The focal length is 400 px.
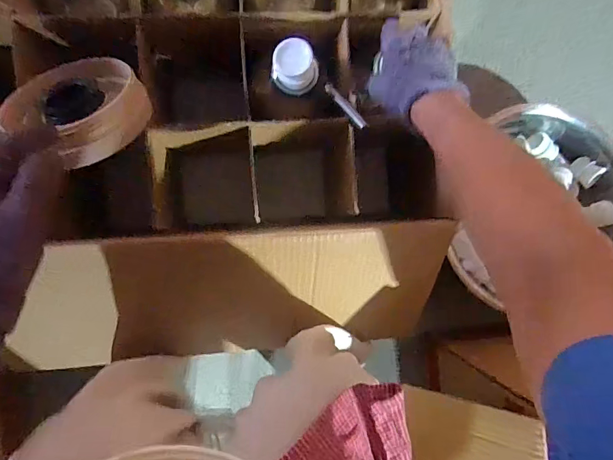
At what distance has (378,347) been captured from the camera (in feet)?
2.501

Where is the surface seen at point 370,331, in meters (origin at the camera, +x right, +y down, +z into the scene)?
(0.101, 0.159, 0.630)

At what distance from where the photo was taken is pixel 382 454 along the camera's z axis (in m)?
0.277

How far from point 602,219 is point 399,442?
2.105 feet

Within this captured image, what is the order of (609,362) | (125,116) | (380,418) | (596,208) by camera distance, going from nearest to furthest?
(609,362), (380,418), (125,116), (596,208)

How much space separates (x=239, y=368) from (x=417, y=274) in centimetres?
36.3

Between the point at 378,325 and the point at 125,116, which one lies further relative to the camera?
the point at 378,325

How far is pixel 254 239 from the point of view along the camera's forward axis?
457 millimetres

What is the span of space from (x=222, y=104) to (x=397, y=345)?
1.721 feet

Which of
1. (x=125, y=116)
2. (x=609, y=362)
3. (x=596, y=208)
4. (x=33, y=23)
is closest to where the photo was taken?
(x=609, y=362)

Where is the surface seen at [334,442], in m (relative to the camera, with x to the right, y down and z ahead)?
(0.018, 0.133, 0.252)

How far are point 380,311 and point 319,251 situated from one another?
0.583 ft

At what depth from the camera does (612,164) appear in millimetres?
698

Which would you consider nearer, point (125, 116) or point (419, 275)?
point (125, 116)

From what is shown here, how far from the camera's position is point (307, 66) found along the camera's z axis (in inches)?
17.08

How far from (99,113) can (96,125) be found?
0.034 ft

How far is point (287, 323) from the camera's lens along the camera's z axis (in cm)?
73.8

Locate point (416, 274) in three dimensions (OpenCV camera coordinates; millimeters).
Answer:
(145, 58, 530)

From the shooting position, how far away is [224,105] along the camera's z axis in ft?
2.068

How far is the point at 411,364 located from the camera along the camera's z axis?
73.6 centimetres

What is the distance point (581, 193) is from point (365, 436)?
666mm

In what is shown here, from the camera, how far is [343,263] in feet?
1.645

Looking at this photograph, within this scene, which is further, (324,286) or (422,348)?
(422,348)
